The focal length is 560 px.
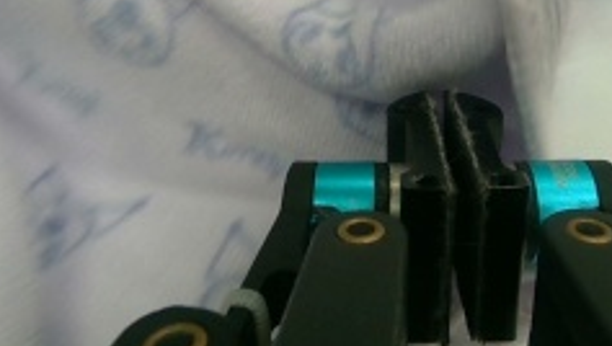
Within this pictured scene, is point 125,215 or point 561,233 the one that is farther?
point 125,215

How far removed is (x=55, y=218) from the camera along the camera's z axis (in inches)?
5.01

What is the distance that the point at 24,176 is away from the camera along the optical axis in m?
0.13

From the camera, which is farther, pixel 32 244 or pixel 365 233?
pixel 32 244

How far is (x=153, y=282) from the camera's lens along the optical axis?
0.12 meters

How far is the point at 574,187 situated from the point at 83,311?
0.303 feet

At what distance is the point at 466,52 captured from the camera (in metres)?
0.11

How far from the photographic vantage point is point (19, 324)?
0.12 metres

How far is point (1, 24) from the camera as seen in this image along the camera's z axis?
6.01 inches

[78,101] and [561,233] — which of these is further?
[78,101]

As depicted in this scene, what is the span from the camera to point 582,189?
76mm

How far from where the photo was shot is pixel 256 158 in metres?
0.12

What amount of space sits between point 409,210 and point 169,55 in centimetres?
8.1

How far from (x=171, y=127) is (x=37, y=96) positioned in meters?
0.04

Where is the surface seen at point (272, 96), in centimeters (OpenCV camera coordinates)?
(-0.7, -1.7, 12.6)

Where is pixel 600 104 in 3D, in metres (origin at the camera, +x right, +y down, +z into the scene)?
(0.073, -0.017, 0.130)

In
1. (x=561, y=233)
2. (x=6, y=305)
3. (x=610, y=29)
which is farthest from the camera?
(x=610, y=29)

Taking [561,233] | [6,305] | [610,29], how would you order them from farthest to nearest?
[610,29]
[6,305]
[561,233]

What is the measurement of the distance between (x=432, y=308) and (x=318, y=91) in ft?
0.19

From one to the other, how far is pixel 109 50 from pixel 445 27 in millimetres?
81

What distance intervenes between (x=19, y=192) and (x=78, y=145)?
0.01 meters

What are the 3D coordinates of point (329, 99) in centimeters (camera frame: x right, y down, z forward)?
(0.5, -1.6, 12.3)

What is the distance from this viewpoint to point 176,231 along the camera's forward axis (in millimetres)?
121
